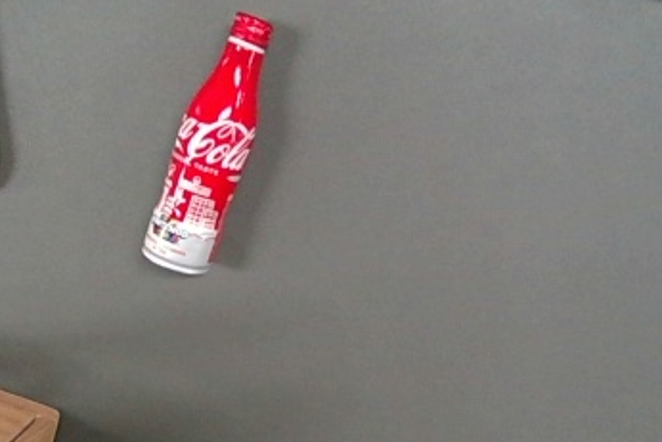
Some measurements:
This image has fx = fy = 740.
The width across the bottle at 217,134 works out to 5 cm.
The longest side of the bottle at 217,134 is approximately 19 cm.
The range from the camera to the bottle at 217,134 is 51 cm.
